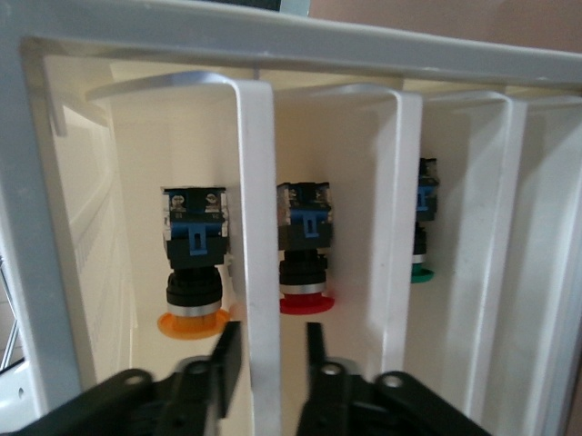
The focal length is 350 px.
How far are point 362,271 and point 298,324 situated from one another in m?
0.070

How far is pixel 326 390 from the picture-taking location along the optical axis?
0.105 m

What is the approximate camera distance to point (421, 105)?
14.5cm

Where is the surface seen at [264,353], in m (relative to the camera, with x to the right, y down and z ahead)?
(-0.011, 0.047, 0.126)

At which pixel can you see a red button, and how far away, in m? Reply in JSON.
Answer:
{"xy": [305, 262], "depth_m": 0.213}

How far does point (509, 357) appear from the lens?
9.83 inches

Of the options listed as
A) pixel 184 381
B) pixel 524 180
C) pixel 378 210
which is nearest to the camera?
pixel 184 381

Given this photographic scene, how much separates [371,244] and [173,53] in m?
0.119

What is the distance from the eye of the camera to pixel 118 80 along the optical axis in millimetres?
128

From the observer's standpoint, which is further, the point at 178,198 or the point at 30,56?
the point at 178,198

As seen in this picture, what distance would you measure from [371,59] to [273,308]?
0.093 meters

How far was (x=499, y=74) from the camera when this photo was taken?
0.486 ft

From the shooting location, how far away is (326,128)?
197 mm

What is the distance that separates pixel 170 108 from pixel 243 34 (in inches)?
4.58

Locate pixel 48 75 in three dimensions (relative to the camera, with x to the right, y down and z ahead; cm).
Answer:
(-6.8, -4.0, 9.7)

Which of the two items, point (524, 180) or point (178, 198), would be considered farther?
point (524, 180)

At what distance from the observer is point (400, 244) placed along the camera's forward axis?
15.7 centimetres

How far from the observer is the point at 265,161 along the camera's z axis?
112 mm
